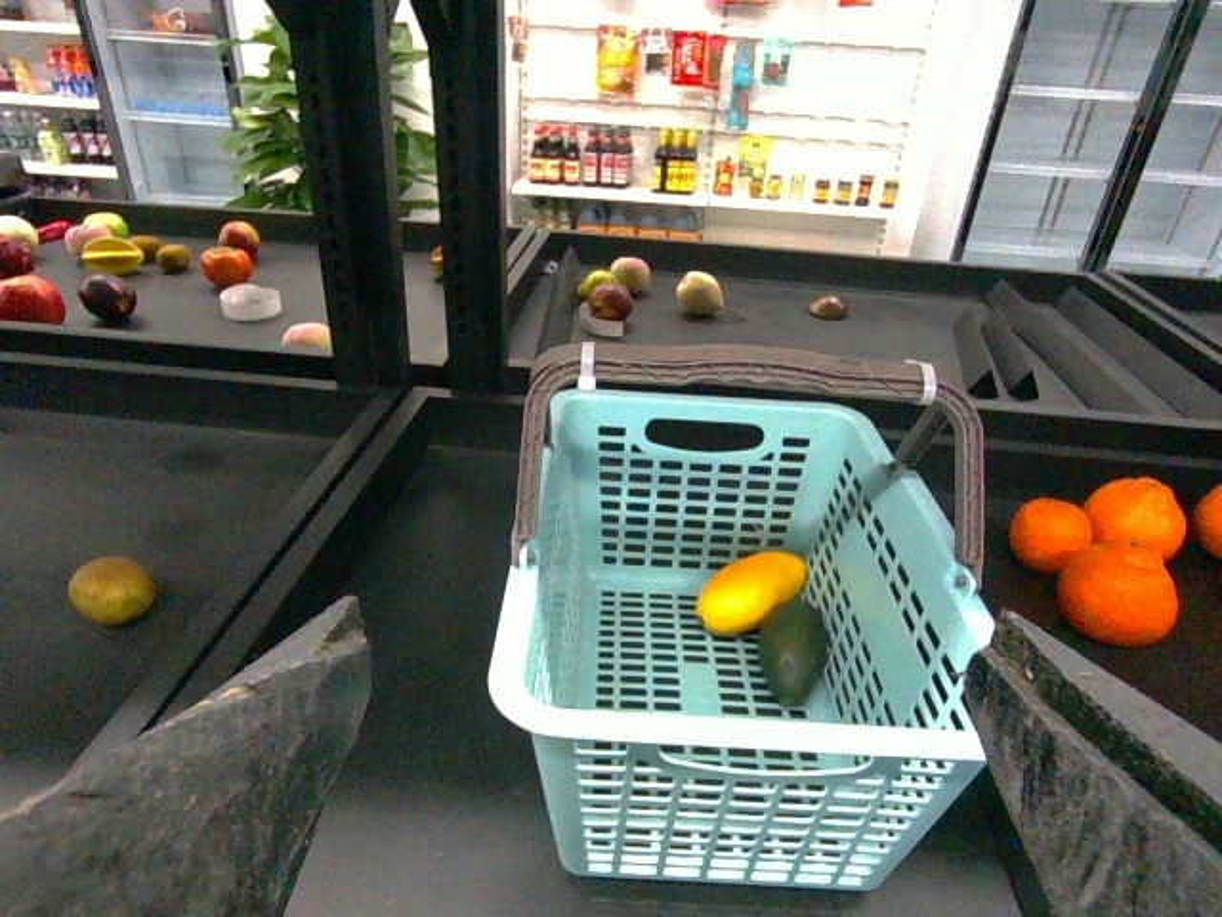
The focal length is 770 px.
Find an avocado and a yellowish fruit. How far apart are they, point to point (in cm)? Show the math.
Avocado: pixel (791, 635), depth ≈ 62.4 cm
Yellowish fruit: pixel (111, 591), depth ≈ 65.6 cm
Gap in the image plane ≈ 58.2 cm
Depth gap = 65.6 − 62.4 = 3.2 cm
Straight-line distance = √(gap in the image plane² + depth gap²) = √(58.2² + 3.2²) = 58.3 cm
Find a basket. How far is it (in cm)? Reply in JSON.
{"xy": [680, 774], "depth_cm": 39.2}
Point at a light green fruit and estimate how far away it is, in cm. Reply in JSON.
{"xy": [600, 276], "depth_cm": 145.7}
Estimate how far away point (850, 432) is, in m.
0.65
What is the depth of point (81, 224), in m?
1.71
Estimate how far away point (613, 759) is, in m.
0.38
